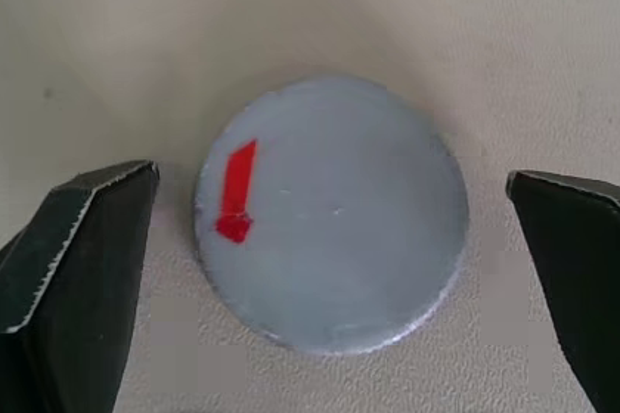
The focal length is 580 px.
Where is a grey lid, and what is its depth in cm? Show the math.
Position in the image: (346, 250)
Edge pixels: (331, 77), (331, 353)
Size in the image = 353 − 77 = 276 px
Actual size ≈ 4.8 cm
Distance from the camera = focal length × actual size / size in the image = 580 × 4.8 / 276 = 10.1 cm
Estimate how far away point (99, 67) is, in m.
0.12
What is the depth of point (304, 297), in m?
0.10
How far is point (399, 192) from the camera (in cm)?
10.3
